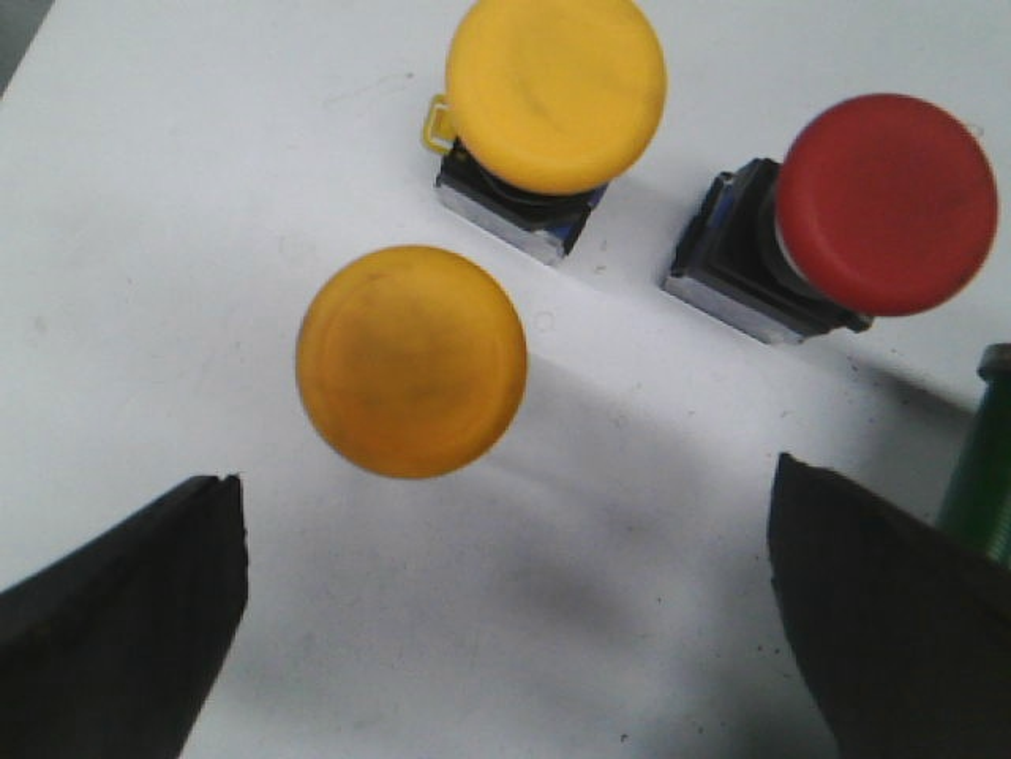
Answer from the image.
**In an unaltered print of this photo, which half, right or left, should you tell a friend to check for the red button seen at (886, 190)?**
Right

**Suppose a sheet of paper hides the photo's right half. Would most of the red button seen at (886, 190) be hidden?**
Yes

